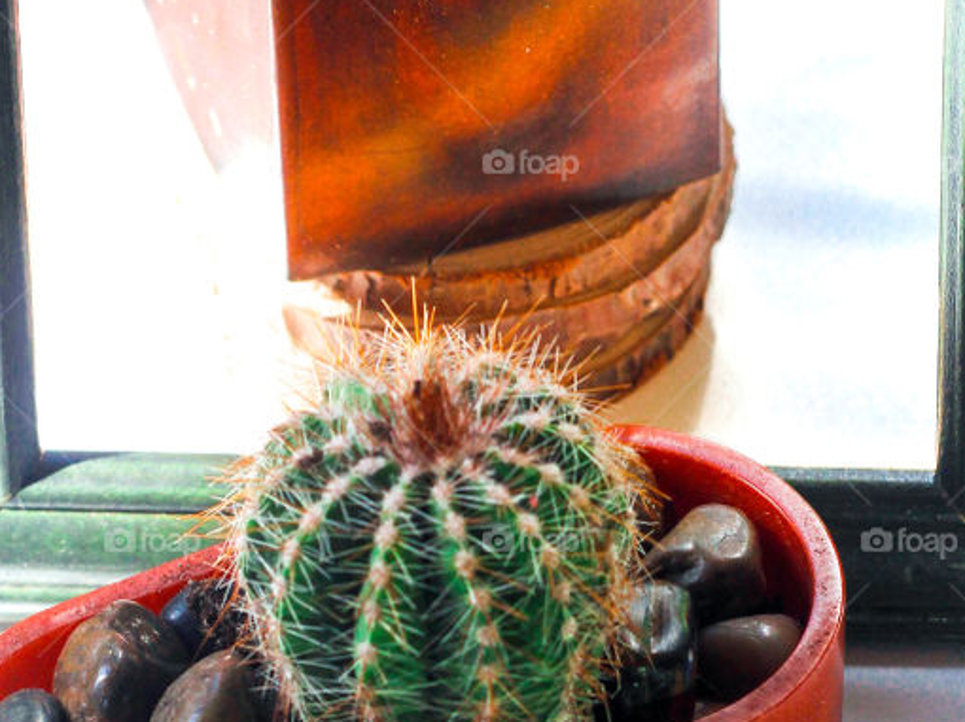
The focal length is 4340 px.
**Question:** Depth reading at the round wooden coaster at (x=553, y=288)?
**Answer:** Estimated at 0.731 meters.

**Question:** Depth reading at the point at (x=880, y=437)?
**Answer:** Estimated at 0.732 meters.

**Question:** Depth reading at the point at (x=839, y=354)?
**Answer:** Estimated at 0.744 meters.

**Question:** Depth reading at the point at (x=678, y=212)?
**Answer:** Estimated at 0.752 meters.

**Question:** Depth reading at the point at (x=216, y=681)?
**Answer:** Estimated at 0.642 meters.

